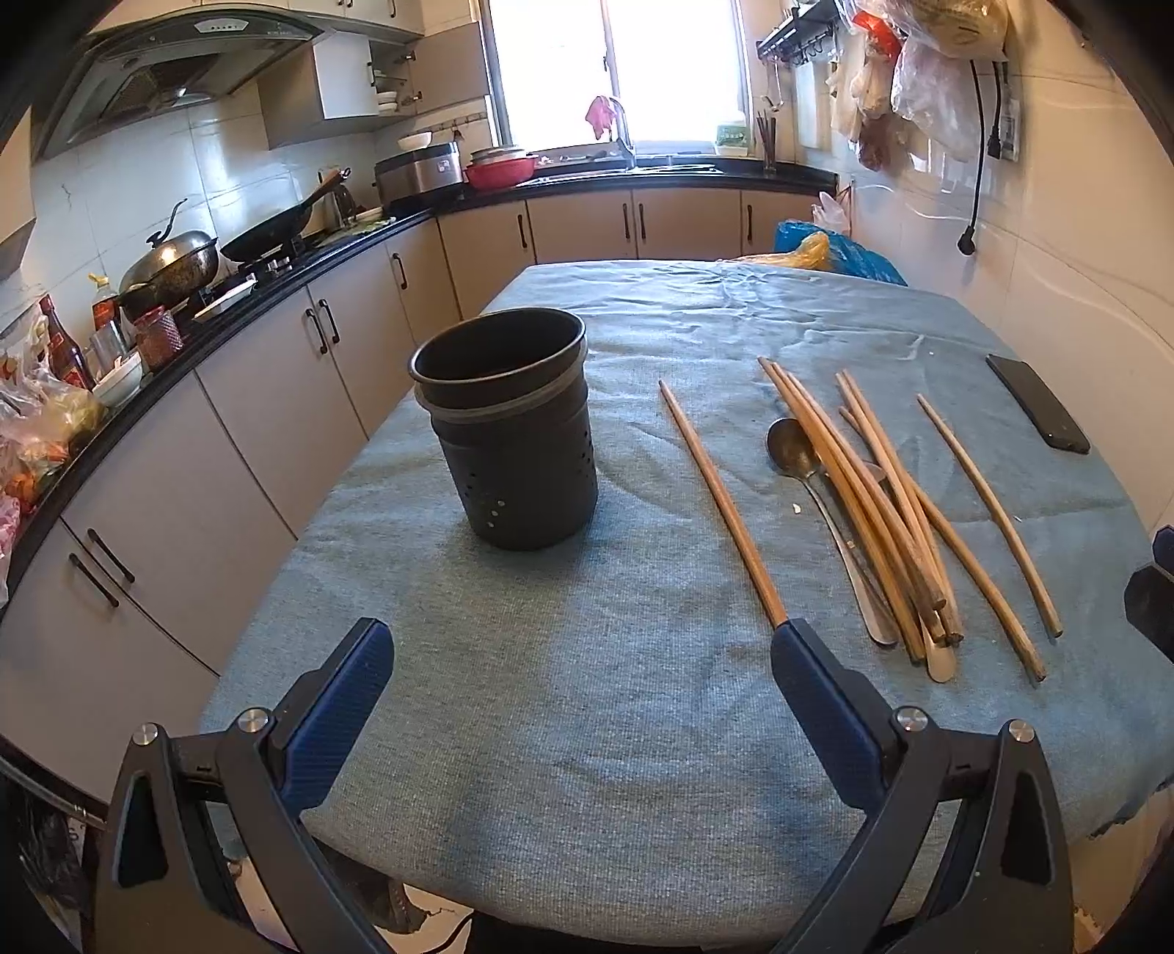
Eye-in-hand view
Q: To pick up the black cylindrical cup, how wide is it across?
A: 7.0 cm
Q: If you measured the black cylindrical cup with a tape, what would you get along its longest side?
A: 12.4 cm
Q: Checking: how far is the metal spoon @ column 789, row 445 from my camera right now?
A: 25.5 cm
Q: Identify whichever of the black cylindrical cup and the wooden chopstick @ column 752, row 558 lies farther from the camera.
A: the wooden chopstick
